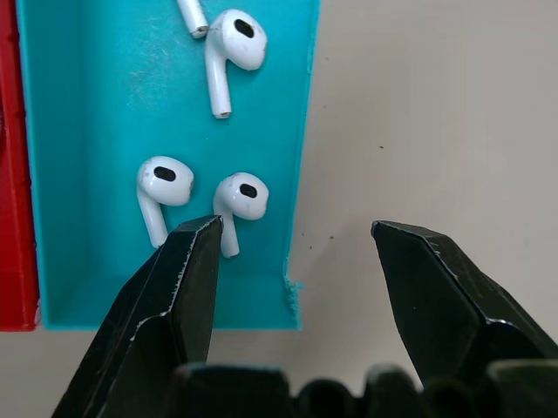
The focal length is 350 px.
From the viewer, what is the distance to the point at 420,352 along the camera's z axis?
7.6cm

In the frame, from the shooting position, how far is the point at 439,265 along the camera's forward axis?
6.9 centimetres

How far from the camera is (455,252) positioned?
7.2 centimetres

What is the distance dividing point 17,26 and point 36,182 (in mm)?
38

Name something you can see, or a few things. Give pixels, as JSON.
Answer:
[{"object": "blue tray", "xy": [104, 288]}]

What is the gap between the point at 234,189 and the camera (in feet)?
0.369

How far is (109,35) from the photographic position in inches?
4.23

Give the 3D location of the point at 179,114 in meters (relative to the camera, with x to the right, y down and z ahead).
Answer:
(-0.032, -0.031, 0.115)

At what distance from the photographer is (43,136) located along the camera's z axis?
92 millimetres

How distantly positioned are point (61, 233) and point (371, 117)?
0.104 meters

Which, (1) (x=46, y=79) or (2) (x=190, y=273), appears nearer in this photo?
(2) (x=190, y=273)

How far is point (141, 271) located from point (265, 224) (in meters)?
0.063

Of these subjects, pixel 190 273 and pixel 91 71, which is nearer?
pixel 190 273

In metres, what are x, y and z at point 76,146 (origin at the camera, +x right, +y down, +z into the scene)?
(-0.062, -0.019, 0.107)

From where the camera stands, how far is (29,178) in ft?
0.302

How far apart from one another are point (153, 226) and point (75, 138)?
0.119 feet

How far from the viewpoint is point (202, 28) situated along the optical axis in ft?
0.350
